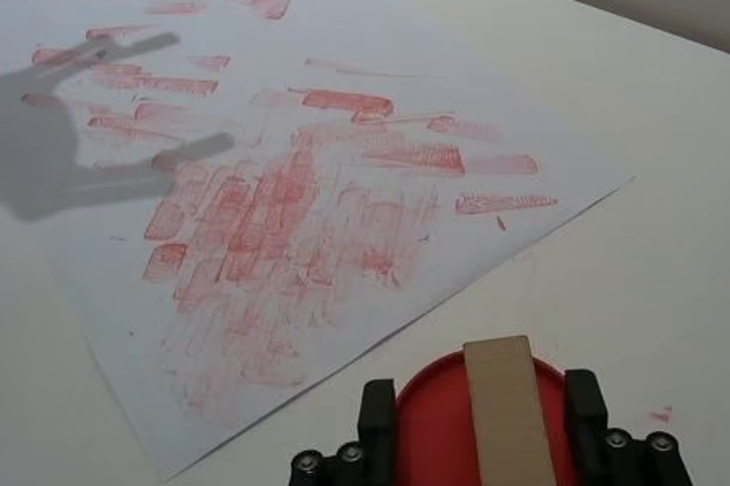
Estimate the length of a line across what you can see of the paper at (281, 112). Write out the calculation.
Physical span: about 21.4 cm
Edges: (52, 259), (426, 20)
Apparent span = sqrt((426 - 52)^2 + (259 - 20)^2) = 444 px
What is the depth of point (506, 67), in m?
0.327
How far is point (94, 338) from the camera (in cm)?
21.8
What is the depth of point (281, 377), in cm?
21.2
